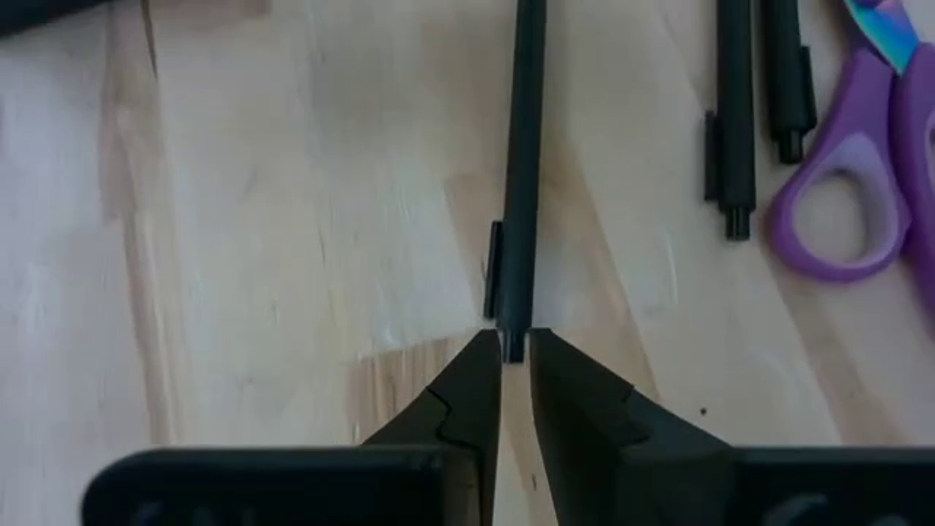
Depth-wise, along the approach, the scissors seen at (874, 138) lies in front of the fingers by 5 cm.
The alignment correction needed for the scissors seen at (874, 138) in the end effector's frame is 11 cm right and 4 cm up.
